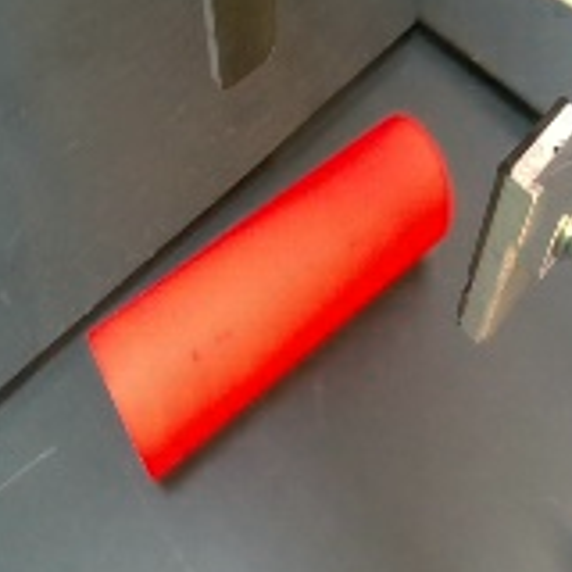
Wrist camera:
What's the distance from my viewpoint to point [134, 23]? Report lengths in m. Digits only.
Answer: 0.257
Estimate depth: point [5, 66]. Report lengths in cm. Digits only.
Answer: 23.3
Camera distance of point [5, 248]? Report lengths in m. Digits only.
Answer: 0.238
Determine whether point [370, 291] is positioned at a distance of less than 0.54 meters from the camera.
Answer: yes
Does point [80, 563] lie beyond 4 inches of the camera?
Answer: yes
